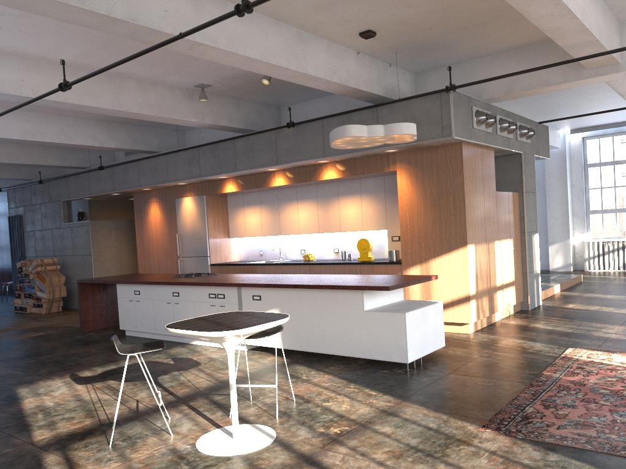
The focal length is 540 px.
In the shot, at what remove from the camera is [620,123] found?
47.1 ft

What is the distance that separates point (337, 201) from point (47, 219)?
8.70m

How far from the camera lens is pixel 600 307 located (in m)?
9.20

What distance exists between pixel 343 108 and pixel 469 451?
686 centimetres

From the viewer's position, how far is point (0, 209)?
18134mm

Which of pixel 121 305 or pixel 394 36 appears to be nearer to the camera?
pixel 394 36

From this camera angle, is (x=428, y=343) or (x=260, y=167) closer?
(x=428, y=343)

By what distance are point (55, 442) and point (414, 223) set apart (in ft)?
17.7

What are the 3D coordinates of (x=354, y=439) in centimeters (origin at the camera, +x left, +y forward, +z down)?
(-14, 411, 147)

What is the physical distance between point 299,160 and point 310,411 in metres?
4.85

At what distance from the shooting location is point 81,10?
4.31 metres

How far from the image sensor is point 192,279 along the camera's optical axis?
834 cm

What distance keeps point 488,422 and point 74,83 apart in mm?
5202

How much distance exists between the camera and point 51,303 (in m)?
12.9

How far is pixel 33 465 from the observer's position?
400cm

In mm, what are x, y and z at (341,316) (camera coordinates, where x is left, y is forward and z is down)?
(-64, 6356, 826)

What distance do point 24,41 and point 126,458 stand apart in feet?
16.1

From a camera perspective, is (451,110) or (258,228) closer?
(451,110)

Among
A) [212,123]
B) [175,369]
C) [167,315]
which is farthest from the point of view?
[212,123]

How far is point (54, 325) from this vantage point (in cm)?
1085

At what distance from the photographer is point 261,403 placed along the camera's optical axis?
5.13 metres

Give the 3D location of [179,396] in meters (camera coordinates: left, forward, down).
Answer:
(1.60, 5.53, 1.53)

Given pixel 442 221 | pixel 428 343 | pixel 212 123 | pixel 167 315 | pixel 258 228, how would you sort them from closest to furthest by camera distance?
pixel 428 343, pixel 442 221, pixel 167 315, pixel 212 123, pixel 258 228
